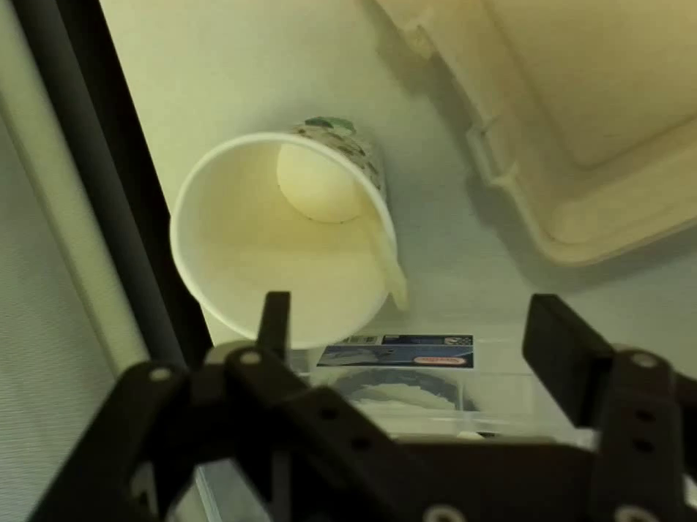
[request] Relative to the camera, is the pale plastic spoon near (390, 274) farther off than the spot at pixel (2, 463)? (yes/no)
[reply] No
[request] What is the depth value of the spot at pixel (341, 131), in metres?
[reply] 0.246
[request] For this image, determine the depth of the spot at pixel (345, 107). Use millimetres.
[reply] 293
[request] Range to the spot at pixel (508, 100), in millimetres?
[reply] 273
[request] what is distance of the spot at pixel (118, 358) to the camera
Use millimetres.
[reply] 393
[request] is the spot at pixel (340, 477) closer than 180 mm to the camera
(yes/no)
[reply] Yes
